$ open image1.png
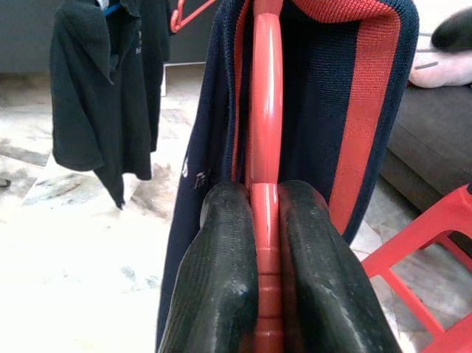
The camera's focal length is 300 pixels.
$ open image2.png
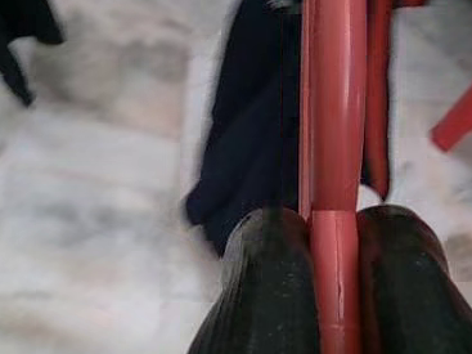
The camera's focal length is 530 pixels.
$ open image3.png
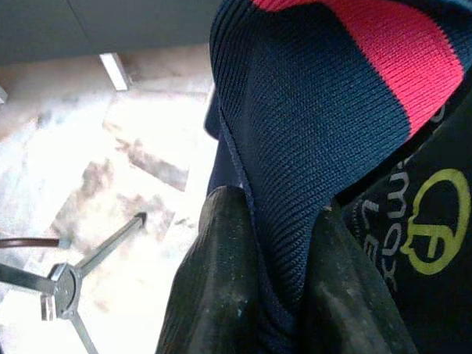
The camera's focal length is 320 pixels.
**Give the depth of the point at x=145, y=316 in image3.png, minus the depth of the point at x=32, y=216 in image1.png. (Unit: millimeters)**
-204 mm

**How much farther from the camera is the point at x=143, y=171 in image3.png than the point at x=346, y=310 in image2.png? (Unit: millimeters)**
808 mm

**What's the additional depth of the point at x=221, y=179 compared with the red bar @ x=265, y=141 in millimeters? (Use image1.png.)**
38 mm

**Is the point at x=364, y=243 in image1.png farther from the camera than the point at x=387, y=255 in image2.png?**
yes

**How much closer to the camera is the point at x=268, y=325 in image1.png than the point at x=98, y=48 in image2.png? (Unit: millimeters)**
1003 mm

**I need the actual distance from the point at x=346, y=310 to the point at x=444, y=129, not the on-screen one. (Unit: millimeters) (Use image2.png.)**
1010 mm

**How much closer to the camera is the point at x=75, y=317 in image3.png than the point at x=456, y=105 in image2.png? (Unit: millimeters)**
487 mm

